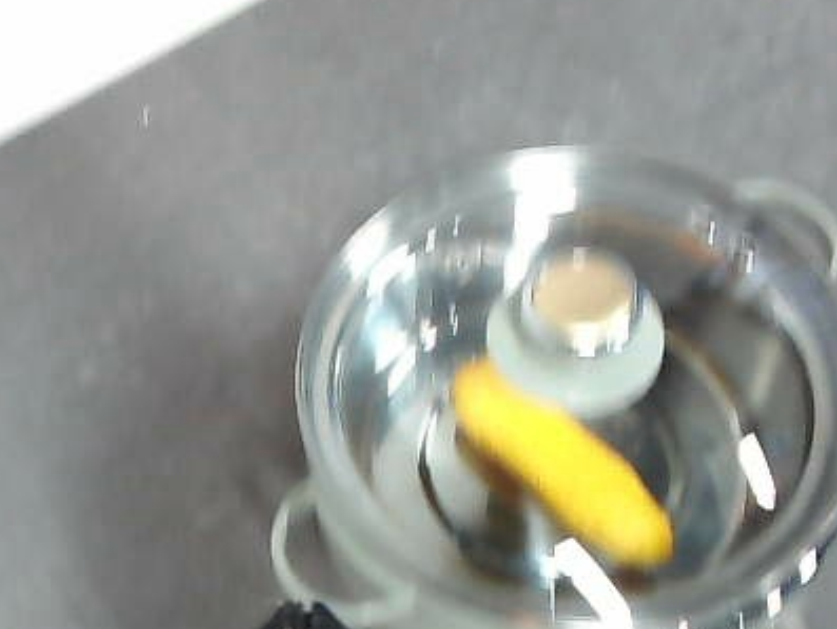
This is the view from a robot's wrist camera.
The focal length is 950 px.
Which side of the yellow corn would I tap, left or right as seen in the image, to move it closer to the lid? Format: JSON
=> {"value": "left"}
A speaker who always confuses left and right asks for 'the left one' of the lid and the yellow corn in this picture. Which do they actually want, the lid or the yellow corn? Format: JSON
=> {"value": "the lid"}
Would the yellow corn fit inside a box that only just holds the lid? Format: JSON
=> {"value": "yes"}
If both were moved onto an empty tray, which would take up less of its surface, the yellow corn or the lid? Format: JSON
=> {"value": "the yellow corn"}
